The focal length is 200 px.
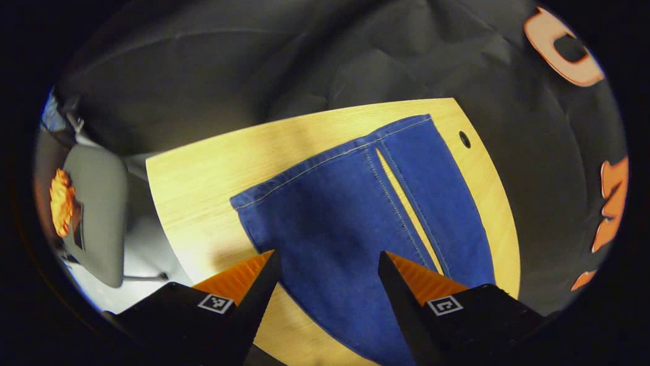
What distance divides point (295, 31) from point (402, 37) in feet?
1.213

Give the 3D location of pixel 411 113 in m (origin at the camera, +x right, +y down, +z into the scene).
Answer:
(0.177, -0.159, 0.354)

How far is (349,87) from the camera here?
709mm

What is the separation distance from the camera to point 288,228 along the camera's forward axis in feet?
0.625

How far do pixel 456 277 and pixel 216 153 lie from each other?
16.95 inches

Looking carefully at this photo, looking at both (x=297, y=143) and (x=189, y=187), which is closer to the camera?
(x=189, y=187)

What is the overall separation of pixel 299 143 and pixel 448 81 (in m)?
0.646

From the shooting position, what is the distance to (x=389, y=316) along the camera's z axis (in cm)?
18.8

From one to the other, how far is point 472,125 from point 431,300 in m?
0.715

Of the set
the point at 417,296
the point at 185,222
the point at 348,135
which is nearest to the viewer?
the point at 417,296

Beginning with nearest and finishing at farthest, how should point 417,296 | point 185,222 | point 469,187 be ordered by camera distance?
point 417,296 < point 185,222 < point 469,187

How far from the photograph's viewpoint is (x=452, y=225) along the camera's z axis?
0.297 metres

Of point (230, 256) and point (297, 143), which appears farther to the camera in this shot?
point (297, 143)

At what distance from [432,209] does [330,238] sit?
0.618 feet

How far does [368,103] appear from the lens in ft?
2.424

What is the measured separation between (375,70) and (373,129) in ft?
1.671

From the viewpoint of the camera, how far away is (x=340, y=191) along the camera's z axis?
0.229 metres

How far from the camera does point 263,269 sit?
116 mm

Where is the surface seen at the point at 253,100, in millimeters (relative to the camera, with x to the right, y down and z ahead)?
(-269, -344, 646)

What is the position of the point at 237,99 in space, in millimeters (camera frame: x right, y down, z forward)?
(-305, -322, 580)

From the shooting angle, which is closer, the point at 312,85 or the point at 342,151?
the point at 342,151

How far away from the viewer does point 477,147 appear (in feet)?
1.548

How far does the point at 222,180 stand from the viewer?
0.575 feet
